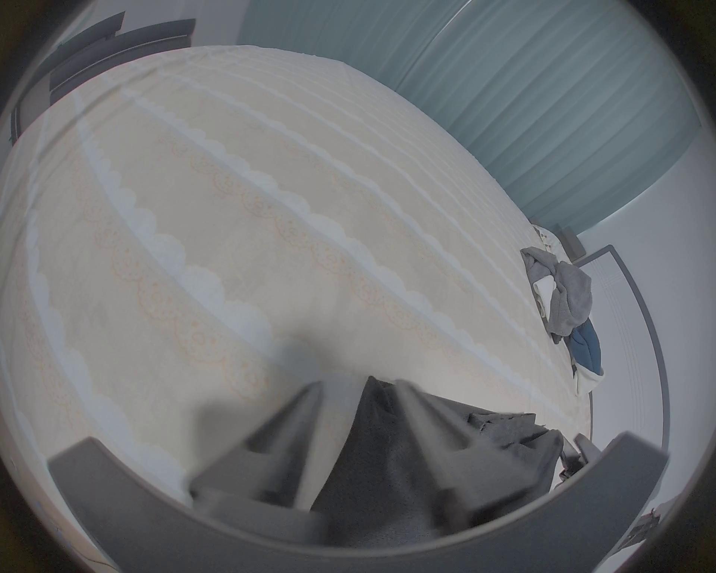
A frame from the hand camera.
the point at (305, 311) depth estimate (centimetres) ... 9.8
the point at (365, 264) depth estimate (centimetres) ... 13.1
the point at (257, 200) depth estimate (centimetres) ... 11.0
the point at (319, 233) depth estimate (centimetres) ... 12.3
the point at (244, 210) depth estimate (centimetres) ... 10.3
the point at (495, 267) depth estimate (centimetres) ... 24.8
